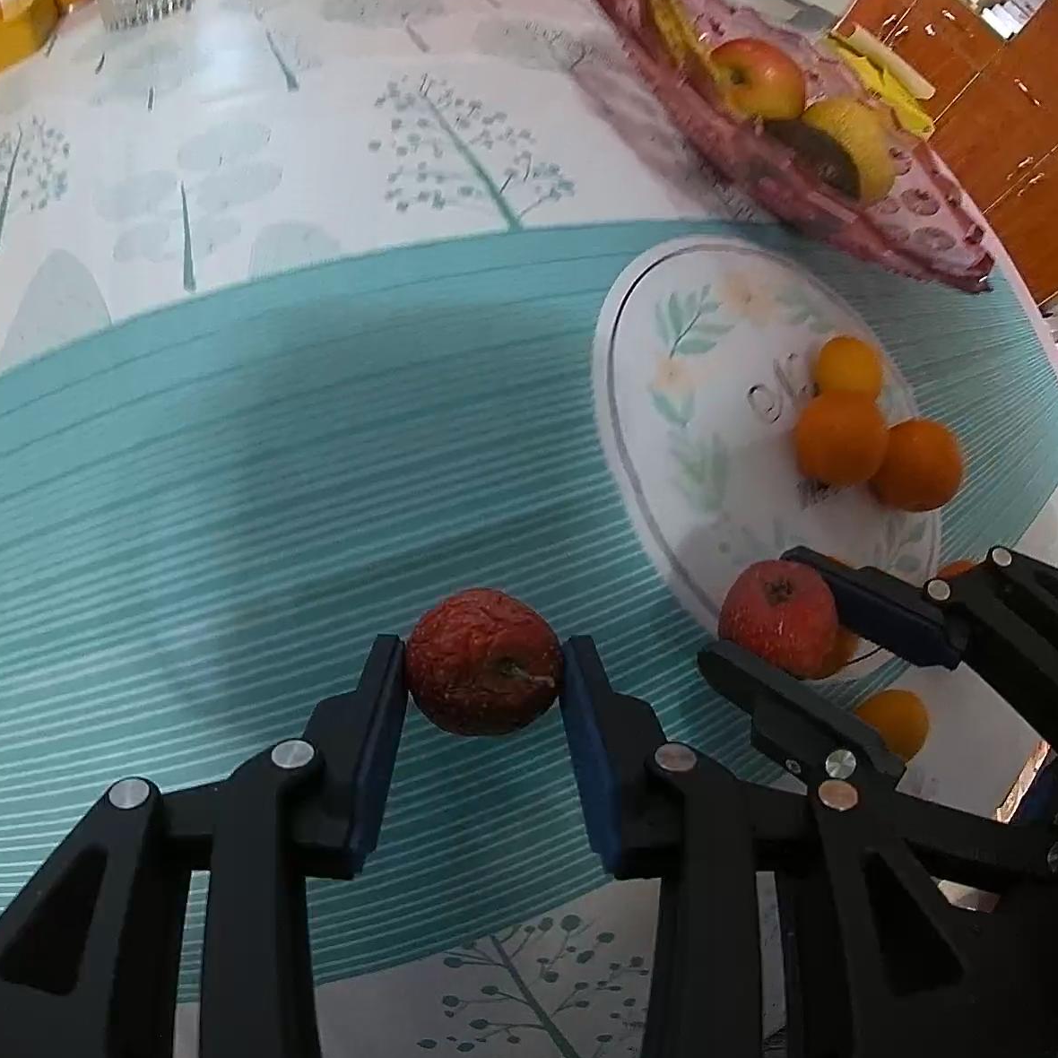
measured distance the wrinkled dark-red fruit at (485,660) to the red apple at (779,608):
2.8 in
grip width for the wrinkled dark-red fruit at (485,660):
1.3 in
